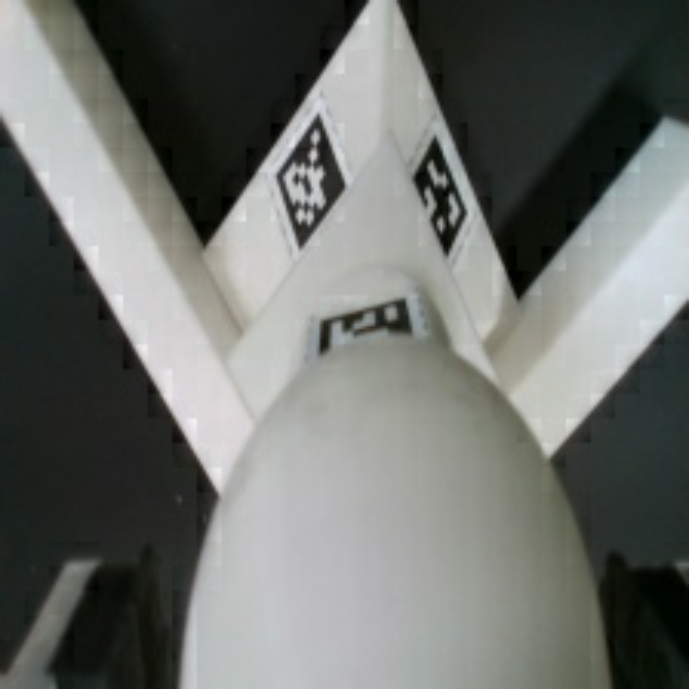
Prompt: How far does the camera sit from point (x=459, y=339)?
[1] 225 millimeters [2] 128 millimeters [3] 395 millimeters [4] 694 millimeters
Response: 2

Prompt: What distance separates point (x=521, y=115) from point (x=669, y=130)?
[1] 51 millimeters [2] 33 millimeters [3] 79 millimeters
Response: 1

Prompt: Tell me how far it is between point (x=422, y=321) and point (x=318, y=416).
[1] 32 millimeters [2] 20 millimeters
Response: 1

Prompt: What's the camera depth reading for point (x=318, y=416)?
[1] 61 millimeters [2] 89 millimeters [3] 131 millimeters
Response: 1

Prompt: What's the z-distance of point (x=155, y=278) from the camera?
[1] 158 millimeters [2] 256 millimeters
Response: 1

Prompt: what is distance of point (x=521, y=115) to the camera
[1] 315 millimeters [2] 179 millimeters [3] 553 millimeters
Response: 2

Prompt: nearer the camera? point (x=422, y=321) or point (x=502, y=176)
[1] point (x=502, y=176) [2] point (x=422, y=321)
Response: 2

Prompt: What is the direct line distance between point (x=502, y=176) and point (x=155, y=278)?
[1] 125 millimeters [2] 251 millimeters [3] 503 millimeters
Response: 1

